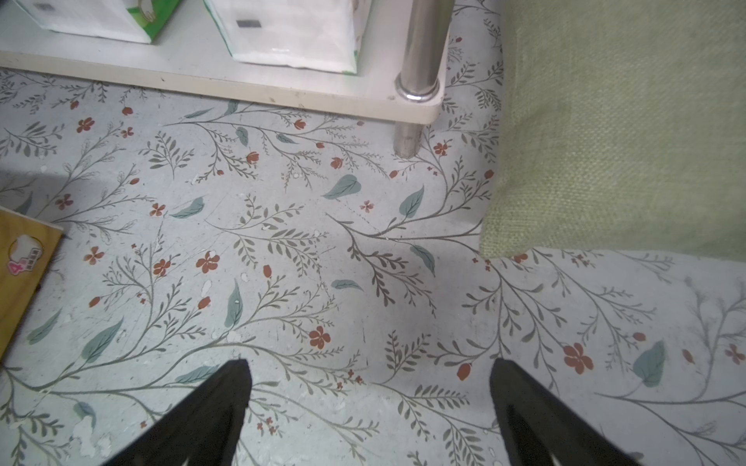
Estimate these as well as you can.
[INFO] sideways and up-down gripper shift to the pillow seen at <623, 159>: right by 118 mm; up by 60 mm
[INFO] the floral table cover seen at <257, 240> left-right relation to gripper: left
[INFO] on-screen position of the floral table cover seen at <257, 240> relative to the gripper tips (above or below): above
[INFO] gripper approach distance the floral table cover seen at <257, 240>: 125 mm
